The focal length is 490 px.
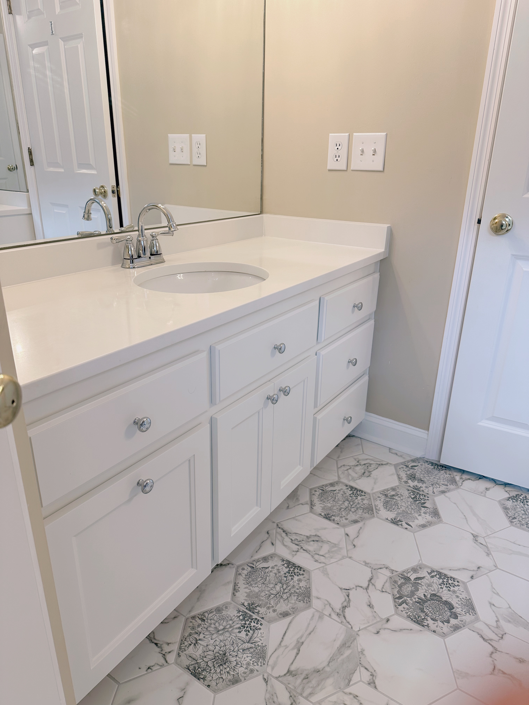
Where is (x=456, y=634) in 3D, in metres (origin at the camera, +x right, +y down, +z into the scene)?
(0.47, 0.70, 1.22)

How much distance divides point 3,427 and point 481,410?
1676 millimetres

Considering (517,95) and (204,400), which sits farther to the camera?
(517,95)

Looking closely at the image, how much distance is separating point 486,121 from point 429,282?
528mm

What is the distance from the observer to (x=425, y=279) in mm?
1763

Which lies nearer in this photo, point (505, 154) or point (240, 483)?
point (240, 483)

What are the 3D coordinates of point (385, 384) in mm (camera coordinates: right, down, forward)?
(485, 129, 1967)

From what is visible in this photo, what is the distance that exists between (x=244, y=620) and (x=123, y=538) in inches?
19.7

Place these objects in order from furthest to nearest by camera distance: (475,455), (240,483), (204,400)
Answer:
(475,455) → (240,483) → (204,400)

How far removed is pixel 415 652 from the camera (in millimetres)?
1167

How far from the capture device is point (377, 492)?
1.75 meters

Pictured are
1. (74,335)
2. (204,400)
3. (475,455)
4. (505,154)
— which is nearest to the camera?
(74,335)

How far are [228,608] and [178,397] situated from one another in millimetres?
653

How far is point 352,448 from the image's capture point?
6.62ft

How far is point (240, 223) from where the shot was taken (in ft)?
6.20

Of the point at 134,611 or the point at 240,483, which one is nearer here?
the point at 134,611

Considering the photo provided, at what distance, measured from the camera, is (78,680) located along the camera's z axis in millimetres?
903

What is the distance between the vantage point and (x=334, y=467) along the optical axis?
1.89 metres

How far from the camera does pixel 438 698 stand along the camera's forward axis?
3.51 feet

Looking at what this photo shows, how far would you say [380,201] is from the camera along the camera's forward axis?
1752 mm

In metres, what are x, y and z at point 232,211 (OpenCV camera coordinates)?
(-0.12, -0.54, 1.88)

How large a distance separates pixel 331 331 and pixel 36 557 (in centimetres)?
112

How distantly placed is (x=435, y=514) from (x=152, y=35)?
1737mm
